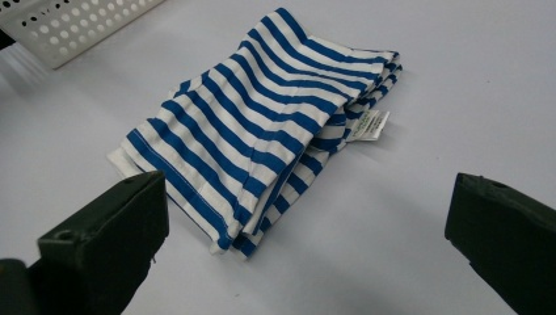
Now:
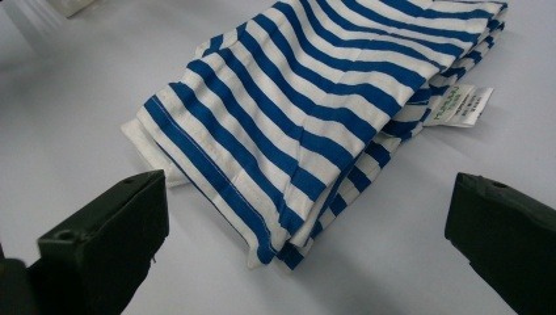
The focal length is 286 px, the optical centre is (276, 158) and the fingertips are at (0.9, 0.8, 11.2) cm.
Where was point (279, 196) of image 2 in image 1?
[235, 199]
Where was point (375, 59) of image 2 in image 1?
[306, 94]
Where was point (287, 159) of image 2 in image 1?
[241, 172]
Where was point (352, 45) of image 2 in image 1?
[291, 84]
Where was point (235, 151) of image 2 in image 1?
[200, 168]
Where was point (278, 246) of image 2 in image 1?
[233, 234]
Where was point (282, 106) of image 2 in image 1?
[238, 133]
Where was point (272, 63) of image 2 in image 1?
[229, 100]
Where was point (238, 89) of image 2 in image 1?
[202, 121]
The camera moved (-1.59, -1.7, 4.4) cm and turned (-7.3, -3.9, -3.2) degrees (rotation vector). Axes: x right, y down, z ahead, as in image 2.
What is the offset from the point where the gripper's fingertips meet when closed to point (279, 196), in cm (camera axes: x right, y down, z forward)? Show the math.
In image 1: (235, 199)
Lens distortion: small
Corrected for the turn = (235, 199) rotated by (7.3, 3.9, 3.2) degrees = (254, 160)
Disparity in y = 160 − 196 = -36 px
Pixels from centre = 160 − 158 = 2 px
Depth = (focal length × move down − pixels from centre × move ahead) ÷ disparity = (286 × (-1.7) − 2 × 4.4) ÷ (-36) = (-486.2 − 8.8) ÷ (-36) = -495 ÷ (-36) = 13.8 cm
Right of the camera = (x − centre x) × depth ÷ focal length = (279 − 276) × 13.8 ÷ 286 = 0.1 cm
Down from the camera = (y − centre y) × depth ÷ focal length = (196 − 158) × 13.8 ÷ 286 = 1.8 cm
From the fingertips = (right, down, depth) − fingertips = (0.1, 1.8, 13.8) − (0.9, 0.8, 11.2) = (-0.8, 1.0, 2.6) cm
Between the fingers? no
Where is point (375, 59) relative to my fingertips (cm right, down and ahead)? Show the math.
In image 1: (306, 94)
Lens distortion: small
Corrected for the turn = (306, 94) rotated by (7.3, 3.9, 3.2) degrees = (332, 56)
Disparity in x = 332 − 375 = -43 px
Pixels from centre = 332 − 276 = 56 px
Depth = (focal length × move right − pixels from centre × move ahead) ÷ disparity = (286 × (-1.59) − 56 × 4.4) ÷ (-43) = (-454.74 − 246.4) ÷ (-43) = -701.14 ÷ (-43) = 16.3 cm
Right of the camera = (x − centre x) × depth ÷ focal length = (375 − 276) × 16.3 ÷ 286 = 5.6 cm
Down from the camera = (y − centre y) × depth ÷ focal length = (59 − 158) × 16.3 ÷ 286 = -5.6 cm
From the fingertips = (right, down, depth) − fingertips = (5.6, -5.6, 16.3) − (0.9, 0.8, 11.2) = (4.7, -6.4, 5.1) cm
Between the fingers? no
